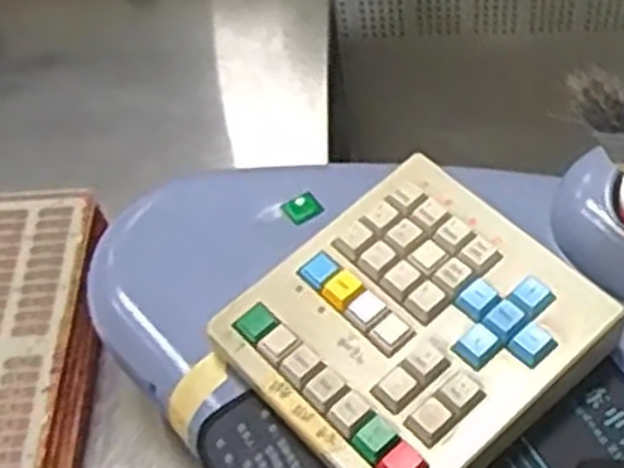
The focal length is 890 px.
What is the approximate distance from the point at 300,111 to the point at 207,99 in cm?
7.7

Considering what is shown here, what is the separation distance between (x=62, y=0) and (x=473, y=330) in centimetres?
61.6

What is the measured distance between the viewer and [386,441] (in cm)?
41.4

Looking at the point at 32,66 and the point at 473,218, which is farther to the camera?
the point at 32,66

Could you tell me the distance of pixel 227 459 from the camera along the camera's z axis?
0.459 meters

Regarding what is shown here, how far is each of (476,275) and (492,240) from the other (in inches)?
0.97

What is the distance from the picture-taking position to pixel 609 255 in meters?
0.479

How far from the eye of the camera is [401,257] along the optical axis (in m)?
0.475

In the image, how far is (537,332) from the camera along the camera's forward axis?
1.396ft

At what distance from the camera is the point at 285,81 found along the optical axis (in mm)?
788

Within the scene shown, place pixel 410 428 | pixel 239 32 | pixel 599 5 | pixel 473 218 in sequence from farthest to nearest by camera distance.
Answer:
1. pixel 599 5
2. pixel 239 32
3. pixel 473 218
4. pixel 410 428

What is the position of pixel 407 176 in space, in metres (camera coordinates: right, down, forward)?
(0.054, -0.032, 0.504)

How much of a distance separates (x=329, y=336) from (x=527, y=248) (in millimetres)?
114

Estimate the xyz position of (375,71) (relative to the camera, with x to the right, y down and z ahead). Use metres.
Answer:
(0.074, -0.181, 1.022)

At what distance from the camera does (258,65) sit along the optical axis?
80.3 cm

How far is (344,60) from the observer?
3.298 feet

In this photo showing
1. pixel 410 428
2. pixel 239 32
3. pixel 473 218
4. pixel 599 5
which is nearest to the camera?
pixel 410 428

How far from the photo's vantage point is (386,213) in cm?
49.4

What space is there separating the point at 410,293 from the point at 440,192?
66mm

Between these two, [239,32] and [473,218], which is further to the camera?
[239,32]

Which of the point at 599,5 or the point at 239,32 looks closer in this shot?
the point at 239,32

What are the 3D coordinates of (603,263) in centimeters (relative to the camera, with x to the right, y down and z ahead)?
(16.3, 1.6, 48.1)

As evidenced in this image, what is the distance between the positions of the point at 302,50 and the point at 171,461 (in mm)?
385
